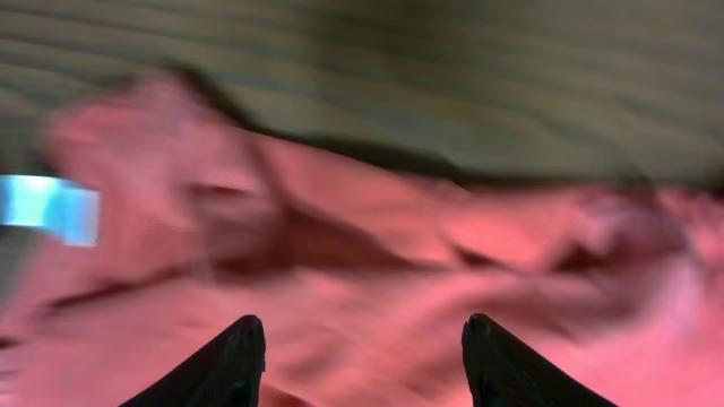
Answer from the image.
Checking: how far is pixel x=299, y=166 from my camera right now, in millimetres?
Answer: 186 millimetres.
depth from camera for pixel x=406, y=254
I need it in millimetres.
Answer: Maybe 196 millimetres.
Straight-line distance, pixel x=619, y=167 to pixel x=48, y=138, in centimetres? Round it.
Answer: I get 29 centimetres.
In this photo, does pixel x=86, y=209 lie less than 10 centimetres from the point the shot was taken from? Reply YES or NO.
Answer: NO
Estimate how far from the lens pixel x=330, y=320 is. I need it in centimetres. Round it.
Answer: Roughly 20 centimetres from the viewpoint.
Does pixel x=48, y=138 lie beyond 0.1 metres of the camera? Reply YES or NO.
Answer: YES
